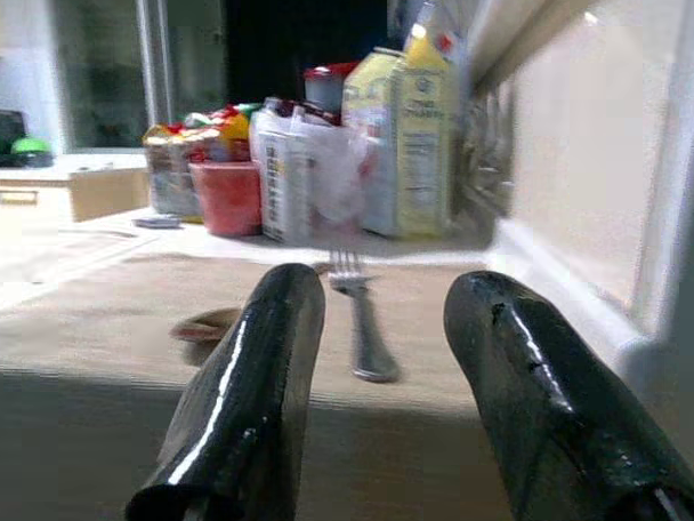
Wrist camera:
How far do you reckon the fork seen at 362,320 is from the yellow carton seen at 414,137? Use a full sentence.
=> The segment joining the fork seen at 362,320 and the yellow carton seen at 414,137 has a length of 28.8 cm.
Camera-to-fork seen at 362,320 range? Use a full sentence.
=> The photo places the fork seen at 362,320 at a depth of 27.4 cm.
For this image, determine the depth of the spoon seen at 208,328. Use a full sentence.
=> The estimated depth of the spoon seen at 208,328 from the camera is 25.1 cm.
